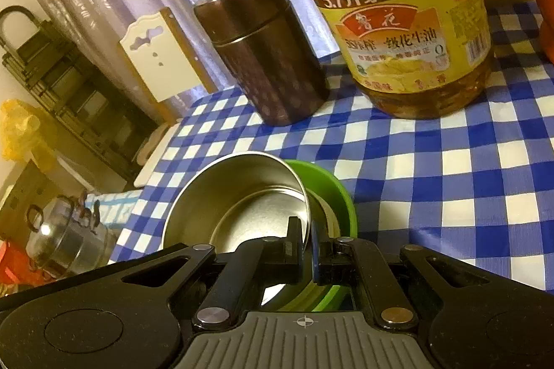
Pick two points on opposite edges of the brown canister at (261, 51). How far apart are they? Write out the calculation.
Actual size ≈ 10.7 cm
Edge pixels: (229, 70), (303, 29)
Size in the image = √((303 − 229)² + (70 − 29)²) = 85 px
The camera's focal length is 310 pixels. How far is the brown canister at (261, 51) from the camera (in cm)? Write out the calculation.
Distance = focal length × actual size / size in the image = 310 × 10.7 / 85 = 39.0 cm
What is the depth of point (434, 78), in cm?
26.6
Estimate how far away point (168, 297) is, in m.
0.060
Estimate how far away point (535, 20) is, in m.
0.317
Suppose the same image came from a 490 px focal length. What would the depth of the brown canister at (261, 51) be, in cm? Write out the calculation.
Distance = focal length × actual size / size in the image = 490 × 10.7 / 85 = 61.7 cm
